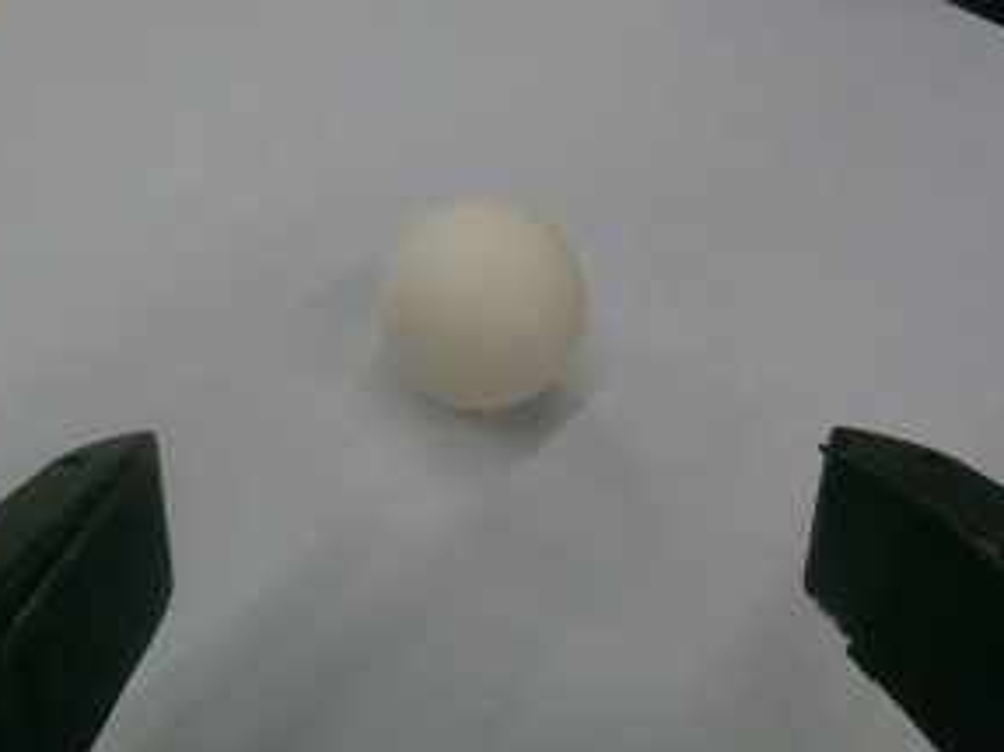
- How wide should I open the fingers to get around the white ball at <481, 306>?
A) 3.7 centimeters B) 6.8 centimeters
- A) 3.7 centimeters
